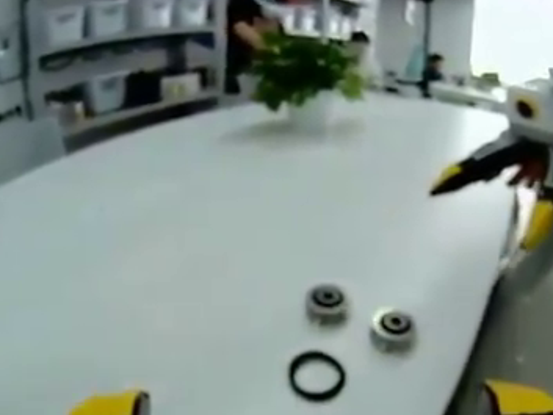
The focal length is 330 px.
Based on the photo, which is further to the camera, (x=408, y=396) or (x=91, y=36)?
(x=91, y=36)

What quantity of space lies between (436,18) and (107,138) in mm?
5193

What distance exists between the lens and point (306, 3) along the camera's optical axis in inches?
129.94

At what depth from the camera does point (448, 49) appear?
4.544 metres

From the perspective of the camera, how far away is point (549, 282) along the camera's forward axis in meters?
0.252

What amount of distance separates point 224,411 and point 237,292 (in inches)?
5.69

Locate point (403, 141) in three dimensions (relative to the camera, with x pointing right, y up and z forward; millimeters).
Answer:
(352, 191, 879)

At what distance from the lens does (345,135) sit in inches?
36.61

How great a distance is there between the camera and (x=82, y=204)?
0.594 m

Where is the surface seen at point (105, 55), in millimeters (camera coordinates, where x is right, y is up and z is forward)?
(-1380, 1233, 2221)

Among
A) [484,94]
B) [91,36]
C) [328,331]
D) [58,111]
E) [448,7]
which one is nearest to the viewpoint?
[328,331]

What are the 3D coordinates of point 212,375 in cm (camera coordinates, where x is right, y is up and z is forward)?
(-5.7, -14.0, 25.3)

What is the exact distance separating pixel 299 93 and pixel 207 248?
603 mm

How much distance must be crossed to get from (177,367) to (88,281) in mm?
198

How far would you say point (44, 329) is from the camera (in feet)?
0.964

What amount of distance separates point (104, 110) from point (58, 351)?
225.4 centimetres

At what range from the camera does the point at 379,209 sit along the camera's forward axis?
512 millimetres

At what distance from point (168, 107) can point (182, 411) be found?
2856mm

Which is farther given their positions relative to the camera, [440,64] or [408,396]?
[440,64]

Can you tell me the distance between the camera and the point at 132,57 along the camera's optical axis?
2403 millimetres

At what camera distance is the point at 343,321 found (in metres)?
0.301

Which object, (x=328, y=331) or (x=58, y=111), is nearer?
(x=328, y=331)

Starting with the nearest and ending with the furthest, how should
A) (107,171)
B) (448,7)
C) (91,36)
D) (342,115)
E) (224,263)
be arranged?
1. (224,263)
2. (107,171)
3. (342,115)
4. (91,36)
5. (448,7)
